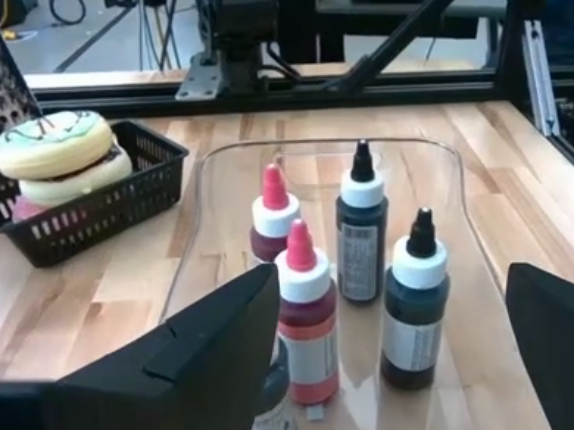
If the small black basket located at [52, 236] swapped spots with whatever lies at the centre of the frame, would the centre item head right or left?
left

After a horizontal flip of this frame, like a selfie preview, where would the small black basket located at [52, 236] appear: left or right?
right

